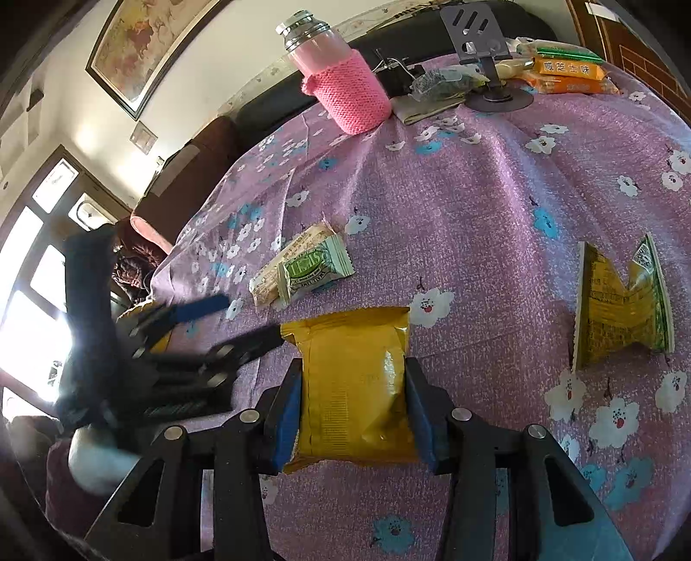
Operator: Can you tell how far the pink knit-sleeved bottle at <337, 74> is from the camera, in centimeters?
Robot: ~22.1 centimeters
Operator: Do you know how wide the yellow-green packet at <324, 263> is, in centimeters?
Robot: ~2.6 centimeters
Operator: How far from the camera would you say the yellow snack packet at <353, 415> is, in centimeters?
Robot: ~9.7 centimeters
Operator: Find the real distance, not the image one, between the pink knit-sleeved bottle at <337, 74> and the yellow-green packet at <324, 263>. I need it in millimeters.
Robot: ~233 millimeters
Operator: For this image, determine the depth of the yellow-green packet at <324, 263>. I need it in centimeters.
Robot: ~17.2 centimeters
